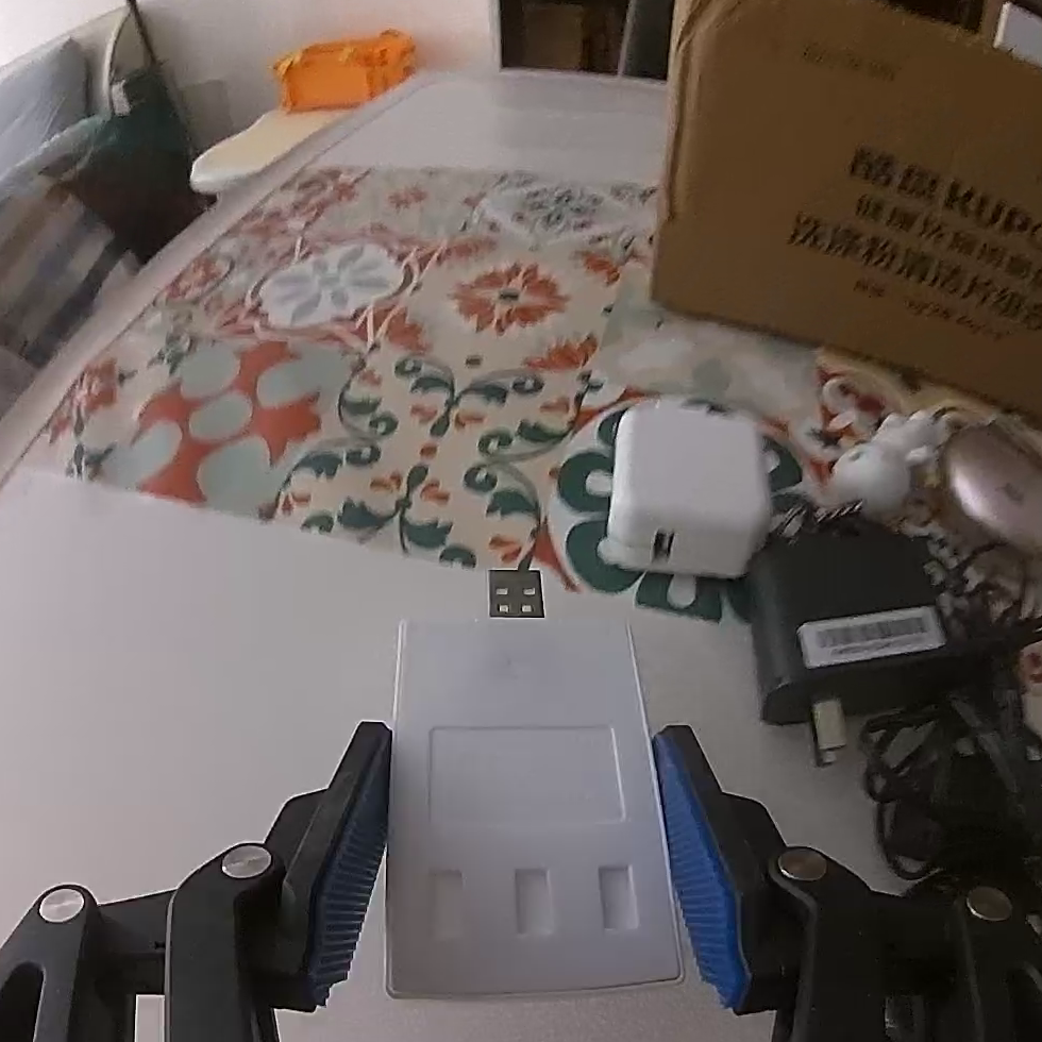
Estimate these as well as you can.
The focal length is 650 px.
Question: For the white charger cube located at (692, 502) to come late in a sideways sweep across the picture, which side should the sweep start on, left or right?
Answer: left

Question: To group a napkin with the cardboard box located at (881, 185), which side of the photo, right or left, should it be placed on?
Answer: right

